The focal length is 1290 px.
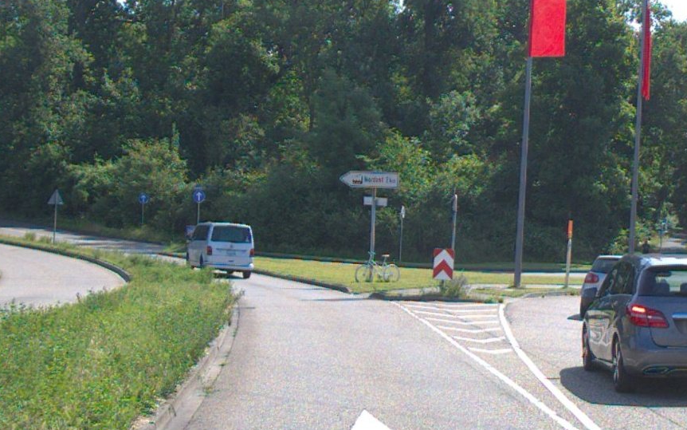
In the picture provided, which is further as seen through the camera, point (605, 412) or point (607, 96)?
point (607, 96)

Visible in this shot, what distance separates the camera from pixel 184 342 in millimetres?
13771

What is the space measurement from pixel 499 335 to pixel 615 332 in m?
9.50

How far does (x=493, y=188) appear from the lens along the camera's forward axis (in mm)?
77852

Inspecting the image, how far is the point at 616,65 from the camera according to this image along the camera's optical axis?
76.0m

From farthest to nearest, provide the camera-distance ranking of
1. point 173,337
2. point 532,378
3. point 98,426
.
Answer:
point 532,378
point 173,337
point 98,426

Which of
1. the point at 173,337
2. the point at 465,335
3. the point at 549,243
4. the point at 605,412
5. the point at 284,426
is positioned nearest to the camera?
the point at 284,426

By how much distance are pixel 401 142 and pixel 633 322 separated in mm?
61934

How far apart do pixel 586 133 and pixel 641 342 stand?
62668 mm

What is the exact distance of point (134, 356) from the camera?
13275 millimetres

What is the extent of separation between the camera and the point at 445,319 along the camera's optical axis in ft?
86.2

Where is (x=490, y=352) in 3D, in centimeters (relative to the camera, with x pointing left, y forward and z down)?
(-228, 1976, 202)

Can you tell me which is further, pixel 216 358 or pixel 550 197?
pixel 550 197

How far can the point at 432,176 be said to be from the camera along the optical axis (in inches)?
3119

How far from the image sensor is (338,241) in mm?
75030

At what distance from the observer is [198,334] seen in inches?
614

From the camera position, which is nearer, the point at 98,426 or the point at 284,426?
the point at 98,426

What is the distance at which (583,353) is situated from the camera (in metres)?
19.8

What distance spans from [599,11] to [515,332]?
54878 millimetres

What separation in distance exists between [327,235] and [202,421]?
64263 mm

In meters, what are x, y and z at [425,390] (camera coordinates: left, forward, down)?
(-0.92, 14.41, 1.88)

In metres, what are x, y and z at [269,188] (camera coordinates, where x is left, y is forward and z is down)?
(4.36, 77.23, -1.50)

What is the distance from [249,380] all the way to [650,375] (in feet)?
15.1
